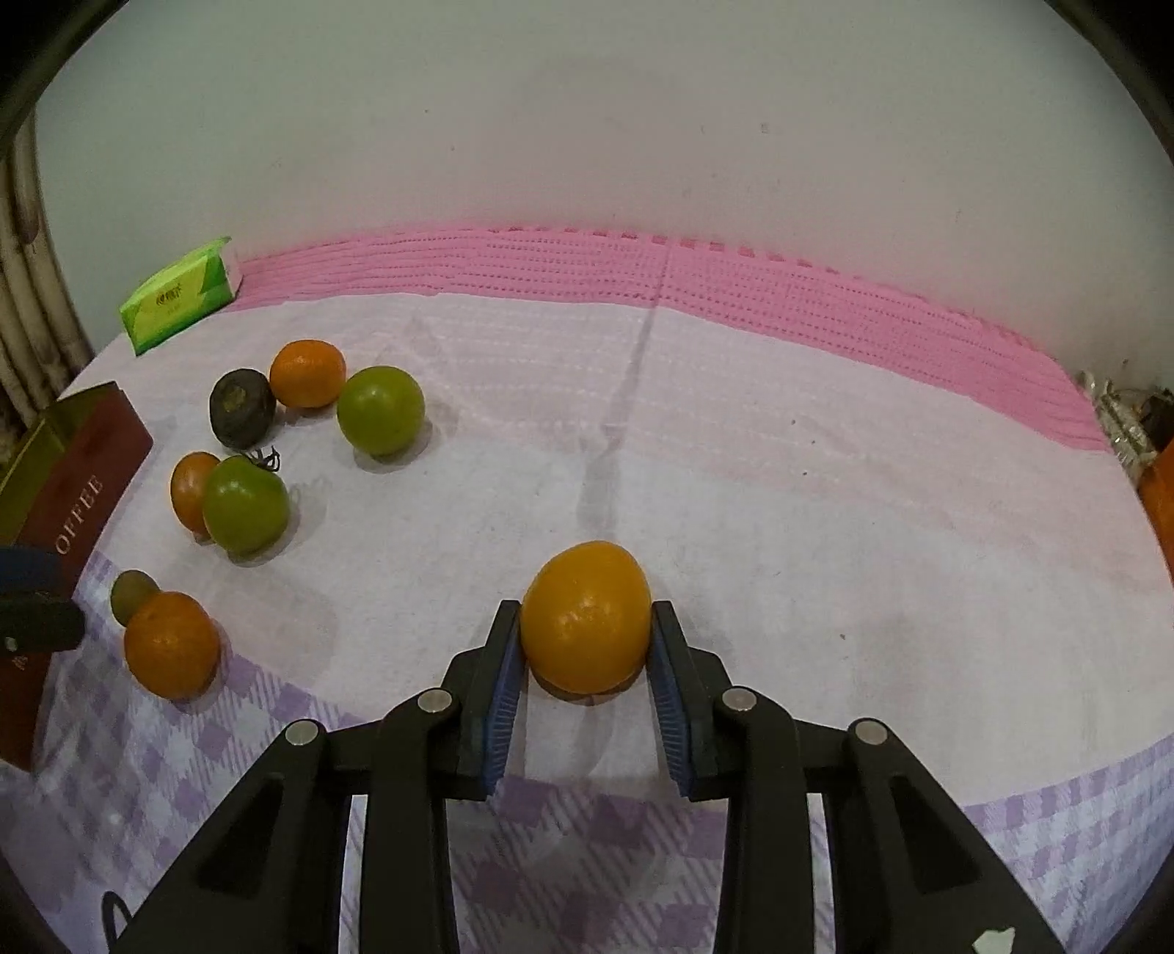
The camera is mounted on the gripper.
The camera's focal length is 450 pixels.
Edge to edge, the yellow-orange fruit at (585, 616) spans 31mm.
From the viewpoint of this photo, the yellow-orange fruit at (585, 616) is 99mm away.
